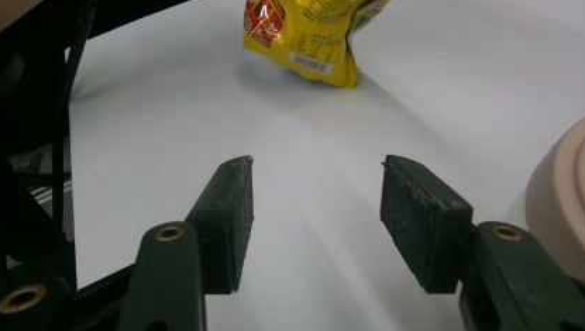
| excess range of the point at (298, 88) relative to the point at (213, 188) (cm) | 18.2 |
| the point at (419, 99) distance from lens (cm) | 23.3 |
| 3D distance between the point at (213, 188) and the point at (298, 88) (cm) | 19.9 |
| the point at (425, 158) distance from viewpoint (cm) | 19.9 |
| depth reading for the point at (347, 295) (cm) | 15.6 |
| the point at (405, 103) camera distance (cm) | 23.3 |
